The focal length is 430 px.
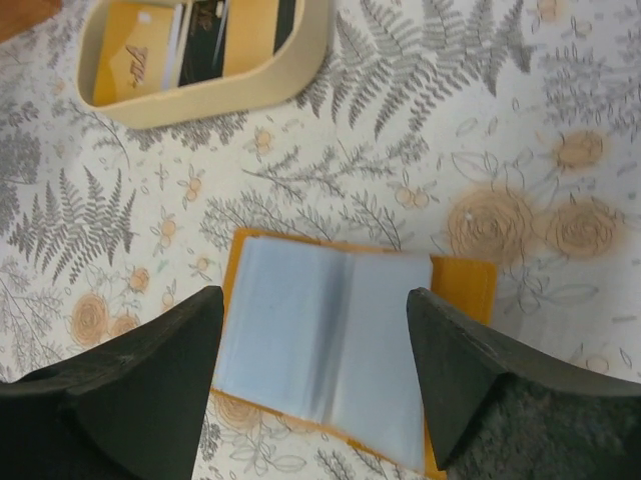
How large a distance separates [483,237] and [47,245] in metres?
0.345

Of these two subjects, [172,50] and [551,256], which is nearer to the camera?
[551,256]

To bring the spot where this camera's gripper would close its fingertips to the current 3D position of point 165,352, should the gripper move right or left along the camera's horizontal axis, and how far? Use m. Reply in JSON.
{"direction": "left", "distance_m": 0.031}

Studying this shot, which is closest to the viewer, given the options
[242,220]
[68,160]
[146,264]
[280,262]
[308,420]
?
[308,420]

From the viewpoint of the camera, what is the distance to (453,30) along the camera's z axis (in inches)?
9.76

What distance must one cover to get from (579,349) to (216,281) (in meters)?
0.206

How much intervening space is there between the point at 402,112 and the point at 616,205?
0.119m

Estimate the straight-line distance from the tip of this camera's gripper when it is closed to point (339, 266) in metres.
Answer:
0.087

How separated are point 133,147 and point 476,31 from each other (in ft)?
0.844

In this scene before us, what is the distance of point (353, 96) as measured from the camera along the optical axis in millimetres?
267

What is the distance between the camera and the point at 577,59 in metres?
0.218

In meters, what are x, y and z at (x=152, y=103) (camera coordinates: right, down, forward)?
(-0.110, -0.089, 0.282)

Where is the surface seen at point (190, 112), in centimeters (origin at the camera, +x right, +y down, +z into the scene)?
(-8.9, -8.7, 29.5)

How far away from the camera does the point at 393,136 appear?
0.251 metres

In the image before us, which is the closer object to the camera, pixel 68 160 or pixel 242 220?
pixel 242 220

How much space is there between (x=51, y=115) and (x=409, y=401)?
39.9cm

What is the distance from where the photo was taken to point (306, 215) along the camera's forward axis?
265mm

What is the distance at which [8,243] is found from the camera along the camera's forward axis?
15.20 inches

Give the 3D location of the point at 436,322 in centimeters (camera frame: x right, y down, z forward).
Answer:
(3.0, 2.2, 11.4)

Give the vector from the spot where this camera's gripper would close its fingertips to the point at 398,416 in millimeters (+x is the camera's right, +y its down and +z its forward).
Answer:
(37, 59, 43)

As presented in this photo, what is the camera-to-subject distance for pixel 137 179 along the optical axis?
1.087 feet

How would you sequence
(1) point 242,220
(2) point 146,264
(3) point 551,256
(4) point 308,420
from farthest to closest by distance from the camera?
1. (2) point 146,264
2. (1) point 242,220
3. (4) point 308,420
4. (3) point 551,256

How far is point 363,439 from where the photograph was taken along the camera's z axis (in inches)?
8.23

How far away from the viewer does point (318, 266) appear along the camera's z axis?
9.40 inches

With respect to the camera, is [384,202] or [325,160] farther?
[325,160]

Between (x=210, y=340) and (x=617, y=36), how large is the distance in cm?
23.5

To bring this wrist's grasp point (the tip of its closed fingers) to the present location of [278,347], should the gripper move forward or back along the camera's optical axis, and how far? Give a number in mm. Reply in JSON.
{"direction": "forward", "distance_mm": 93}
